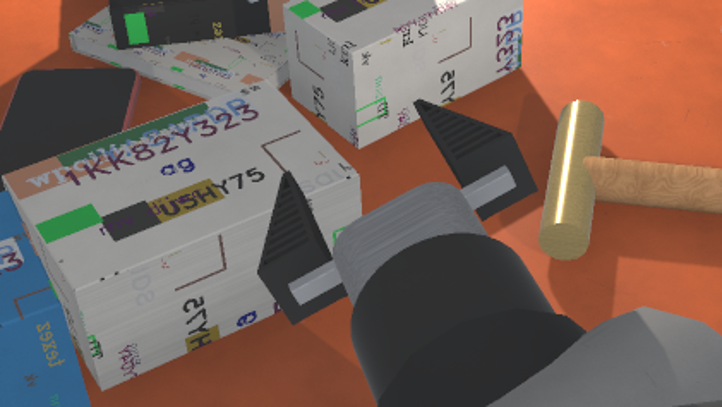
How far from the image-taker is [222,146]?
2.202ft

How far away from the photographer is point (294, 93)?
81.3cm

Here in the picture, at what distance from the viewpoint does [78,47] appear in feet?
2.85

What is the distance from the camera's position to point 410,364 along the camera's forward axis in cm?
40.2

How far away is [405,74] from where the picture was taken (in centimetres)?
76.7

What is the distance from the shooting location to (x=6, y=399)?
43.6 cm

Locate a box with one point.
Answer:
(175, 225)

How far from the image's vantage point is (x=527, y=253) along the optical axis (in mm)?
700

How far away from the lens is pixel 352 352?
0.65m
